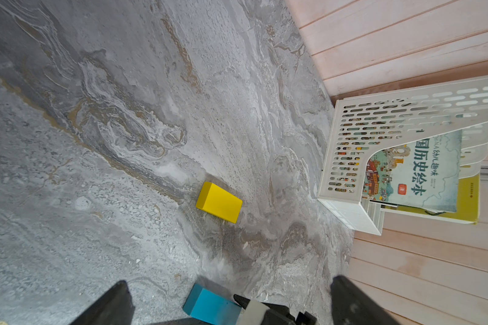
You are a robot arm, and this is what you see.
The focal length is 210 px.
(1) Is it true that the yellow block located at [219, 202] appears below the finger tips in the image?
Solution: No
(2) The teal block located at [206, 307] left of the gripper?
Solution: Yes
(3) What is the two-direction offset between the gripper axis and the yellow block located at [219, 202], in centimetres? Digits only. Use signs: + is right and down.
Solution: (-1.4, 5.4)
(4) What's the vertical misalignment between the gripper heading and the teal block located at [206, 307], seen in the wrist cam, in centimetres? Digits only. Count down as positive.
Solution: 15.1
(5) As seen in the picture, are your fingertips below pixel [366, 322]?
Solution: No
